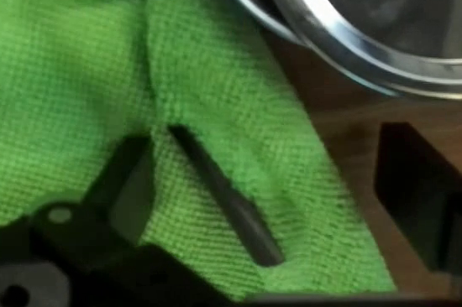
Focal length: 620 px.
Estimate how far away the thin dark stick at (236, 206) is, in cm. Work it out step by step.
Real size: about 4.2 cm
Edge pixels: (182, 125), (276, 265)
Size in the image = sqrt((276 - 182)^2 + (265 - 125)^2) = 169 px
Distance from the camera = focal length * real size / size in the image = 620 * 4.2 / 169 = 15.4 cm
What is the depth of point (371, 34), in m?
0.133
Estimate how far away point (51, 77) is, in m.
0.144
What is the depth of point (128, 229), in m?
0.113
